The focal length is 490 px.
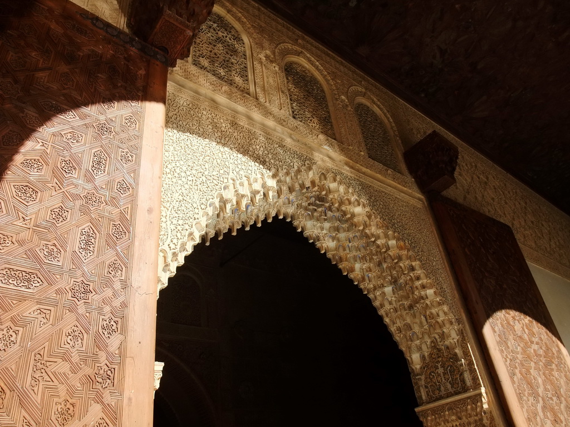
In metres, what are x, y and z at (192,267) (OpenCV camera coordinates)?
(-1.07, 0.62, 5.72)

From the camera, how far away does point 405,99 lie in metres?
5.30

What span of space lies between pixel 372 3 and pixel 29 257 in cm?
362

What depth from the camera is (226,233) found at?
5.98 m

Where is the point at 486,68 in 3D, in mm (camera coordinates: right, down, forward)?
(2055, -1477, 5035)

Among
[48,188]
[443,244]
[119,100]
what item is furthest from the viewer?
[443,244]

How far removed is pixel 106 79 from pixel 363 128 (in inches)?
105

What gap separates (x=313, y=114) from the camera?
3.95 metres

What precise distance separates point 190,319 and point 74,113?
3.58 meters

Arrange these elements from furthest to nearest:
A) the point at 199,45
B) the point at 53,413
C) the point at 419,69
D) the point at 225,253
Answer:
1. the point at 225,253
2. the point at 419,69
3. the point at 199,45
4. the point at 53,413

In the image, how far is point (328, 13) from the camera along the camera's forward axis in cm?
435

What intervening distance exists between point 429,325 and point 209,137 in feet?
7.28

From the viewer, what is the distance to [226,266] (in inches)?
239

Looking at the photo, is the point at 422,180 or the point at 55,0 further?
the point at 422,180

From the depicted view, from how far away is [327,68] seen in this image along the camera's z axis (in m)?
4.52

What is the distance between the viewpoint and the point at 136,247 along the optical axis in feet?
6.76

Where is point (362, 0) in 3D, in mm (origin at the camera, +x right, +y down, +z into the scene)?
(663, -1835, 4250)

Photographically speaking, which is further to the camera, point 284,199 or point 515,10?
point 515,10

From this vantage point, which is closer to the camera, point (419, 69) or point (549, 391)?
point (549, 391)

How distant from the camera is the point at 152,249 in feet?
6.91

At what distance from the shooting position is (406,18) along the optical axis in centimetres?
447

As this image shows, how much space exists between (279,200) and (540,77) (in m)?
3.54

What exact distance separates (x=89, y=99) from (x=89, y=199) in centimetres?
52
